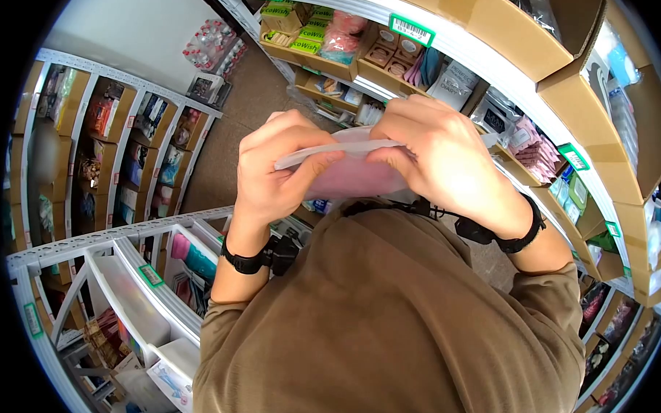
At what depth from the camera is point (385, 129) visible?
0.573 feet

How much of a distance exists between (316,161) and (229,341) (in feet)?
0.739

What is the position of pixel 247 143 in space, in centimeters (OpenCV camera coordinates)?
(-7.5, -5.5, 18.5)

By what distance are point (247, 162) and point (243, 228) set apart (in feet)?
0.289

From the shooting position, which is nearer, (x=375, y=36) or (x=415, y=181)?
(x=415, y=181)

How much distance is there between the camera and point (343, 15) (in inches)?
14.26

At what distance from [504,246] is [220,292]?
403mm

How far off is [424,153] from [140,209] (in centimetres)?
176.3

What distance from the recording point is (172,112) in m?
1.063

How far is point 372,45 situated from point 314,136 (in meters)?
0.498

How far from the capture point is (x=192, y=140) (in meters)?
1.414

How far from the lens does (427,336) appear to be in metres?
0.155

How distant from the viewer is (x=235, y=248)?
0.853 feet

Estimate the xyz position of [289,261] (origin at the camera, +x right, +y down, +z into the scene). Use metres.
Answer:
(-0.054, 0.071, 0.283)

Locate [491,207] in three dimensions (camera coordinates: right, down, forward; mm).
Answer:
(142, 1, 160)

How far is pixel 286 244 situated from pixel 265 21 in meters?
0.622

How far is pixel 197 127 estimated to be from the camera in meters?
1.405

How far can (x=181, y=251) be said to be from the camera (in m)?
0.620

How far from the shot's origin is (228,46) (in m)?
1.310
